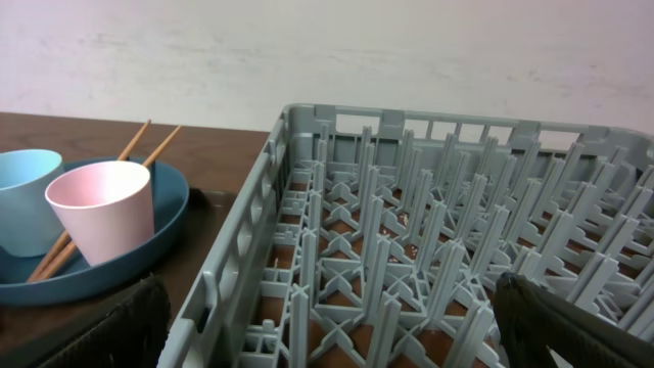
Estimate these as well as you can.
Q1. To spot the dark blue plate near column 102, row 276 near the end of an edge-to-edge sweep of the photo, should the sweep begin at the right or left edge?
A1. Right

Q2. Swiping the light blue cup near column 25, row 194 toward the gripper: right or left, from the camera's view?
A2. Right

Q3. Would the lens need a shorter focus distance for the pale pink cup near column 102, row 209 than for the chopsticks near column 136, row 139?
A3. Yes

